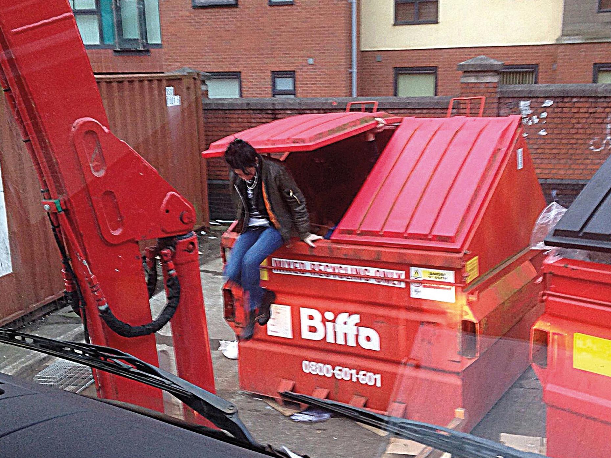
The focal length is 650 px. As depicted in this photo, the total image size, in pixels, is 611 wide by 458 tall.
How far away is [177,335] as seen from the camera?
315 cm

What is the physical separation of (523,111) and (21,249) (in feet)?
21.7

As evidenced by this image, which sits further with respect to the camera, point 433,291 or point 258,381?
point 258,381

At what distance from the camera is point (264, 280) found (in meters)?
4.34

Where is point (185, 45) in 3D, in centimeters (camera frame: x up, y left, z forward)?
(377, 247, 1328)

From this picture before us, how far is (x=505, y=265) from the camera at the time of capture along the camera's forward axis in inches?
171

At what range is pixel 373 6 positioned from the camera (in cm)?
1348

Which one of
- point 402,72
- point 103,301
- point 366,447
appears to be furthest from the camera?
point 402,72

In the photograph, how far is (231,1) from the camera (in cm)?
1320

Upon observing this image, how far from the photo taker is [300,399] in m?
2.27

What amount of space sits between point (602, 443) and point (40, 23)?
2.81 metres

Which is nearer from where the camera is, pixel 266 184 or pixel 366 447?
pixel 366 447

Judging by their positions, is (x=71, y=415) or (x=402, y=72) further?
(x=402, y=72)

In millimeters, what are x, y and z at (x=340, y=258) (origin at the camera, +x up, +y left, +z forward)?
(-182, -218, 4035)

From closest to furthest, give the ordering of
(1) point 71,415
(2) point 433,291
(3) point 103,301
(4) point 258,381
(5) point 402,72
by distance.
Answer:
1. (1) point 71,415
2. (3) point 103,301
3. (2) point 433,291
4. (4) point 258,381
5. (5) point 402,72

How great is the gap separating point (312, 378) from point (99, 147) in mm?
2270

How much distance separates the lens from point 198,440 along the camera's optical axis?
1679 mm

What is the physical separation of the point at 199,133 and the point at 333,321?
19.7 ft

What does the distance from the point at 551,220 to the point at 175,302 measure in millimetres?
2646

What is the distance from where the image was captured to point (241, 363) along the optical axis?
14.9 feet

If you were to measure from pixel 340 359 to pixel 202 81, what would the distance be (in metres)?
6.90

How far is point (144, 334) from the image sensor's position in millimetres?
2881

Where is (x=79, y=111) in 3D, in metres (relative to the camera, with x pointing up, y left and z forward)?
(0.47, 0.91, 2.61)
